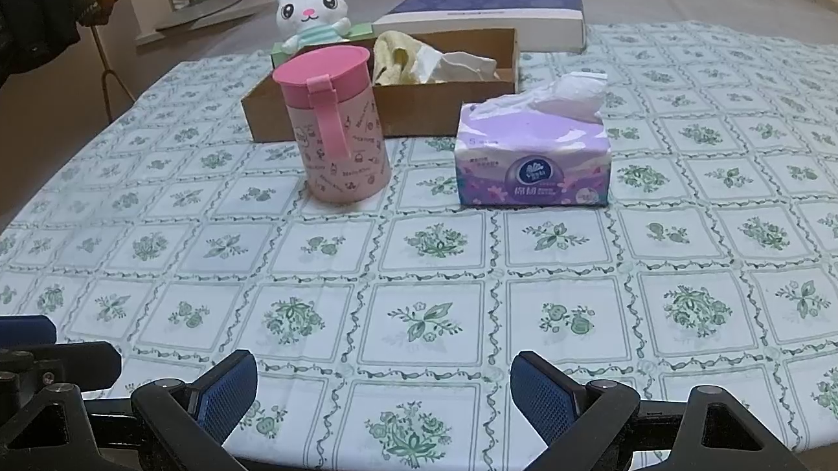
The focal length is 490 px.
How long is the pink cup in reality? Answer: 16.0 cm.
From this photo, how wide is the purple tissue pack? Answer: 8.5 cm.
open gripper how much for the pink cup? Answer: 8.2 cm.
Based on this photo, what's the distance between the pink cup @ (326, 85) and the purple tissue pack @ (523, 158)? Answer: 17.9 cm.
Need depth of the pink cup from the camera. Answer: 40.0 cm.
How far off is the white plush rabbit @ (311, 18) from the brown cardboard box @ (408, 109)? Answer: 34.4 cm.
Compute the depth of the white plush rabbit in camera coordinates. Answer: 74.8 cm.
